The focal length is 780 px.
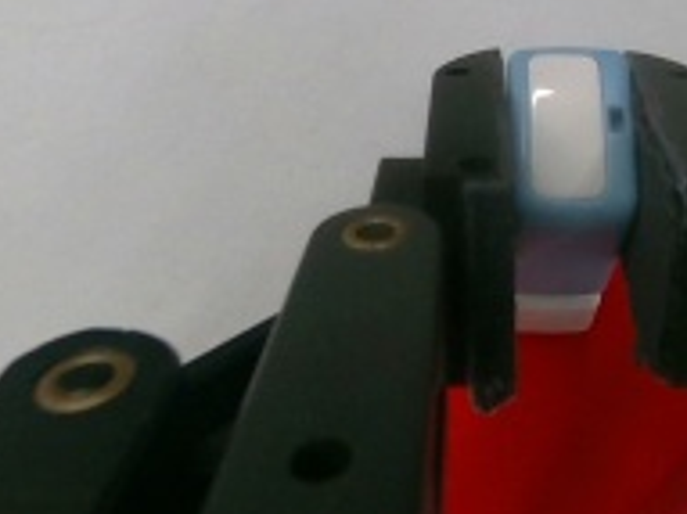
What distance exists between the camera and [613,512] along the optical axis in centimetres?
12.1

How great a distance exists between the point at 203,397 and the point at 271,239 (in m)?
0.094

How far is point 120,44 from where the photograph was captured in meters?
0.195

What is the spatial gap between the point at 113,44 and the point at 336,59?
0.054 metres

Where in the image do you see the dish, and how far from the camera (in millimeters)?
(591, 454), 125 millimeters

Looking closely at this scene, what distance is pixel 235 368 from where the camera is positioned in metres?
0.080

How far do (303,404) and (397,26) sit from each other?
0.135 meters

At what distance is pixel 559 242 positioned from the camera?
99mm

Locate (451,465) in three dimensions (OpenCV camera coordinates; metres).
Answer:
(0.018, 0.034, 0.131)

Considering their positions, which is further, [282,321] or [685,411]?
[685,411]

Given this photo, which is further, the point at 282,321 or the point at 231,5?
the point at 231,5

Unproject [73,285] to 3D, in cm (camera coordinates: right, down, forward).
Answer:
(-5.4, 0.5, 17.6)

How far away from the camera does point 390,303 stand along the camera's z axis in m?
0.070

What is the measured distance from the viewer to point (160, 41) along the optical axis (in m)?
0.193

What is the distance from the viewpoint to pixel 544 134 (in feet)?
0.321

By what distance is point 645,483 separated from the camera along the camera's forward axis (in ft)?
0.398

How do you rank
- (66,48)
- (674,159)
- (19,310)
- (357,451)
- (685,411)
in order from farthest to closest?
(66,48) > (19,310) > (685,411) > (674,159) > (357,451)

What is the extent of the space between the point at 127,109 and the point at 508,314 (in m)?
0.127
